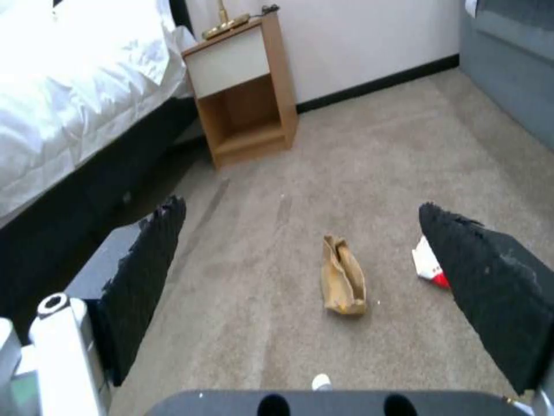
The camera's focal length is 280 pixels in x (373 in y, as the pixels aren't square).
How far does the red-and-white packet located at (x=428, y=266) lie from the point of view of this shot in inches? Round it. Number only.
23
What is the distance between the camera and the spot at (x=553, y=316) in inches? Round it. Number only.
3
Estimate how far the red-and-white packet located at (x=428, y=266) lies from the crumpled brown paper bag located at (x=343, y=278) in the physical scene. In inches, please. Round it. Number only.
7
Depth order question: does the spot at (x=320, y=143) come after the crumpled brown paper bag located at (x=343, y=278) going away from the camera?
yes
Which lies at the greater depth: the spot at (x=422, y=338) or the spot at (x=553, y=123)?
spot at (x=553, y=123)
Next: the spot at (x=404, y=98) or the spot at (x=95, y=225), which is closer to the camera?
spot at (x=95, y=225)
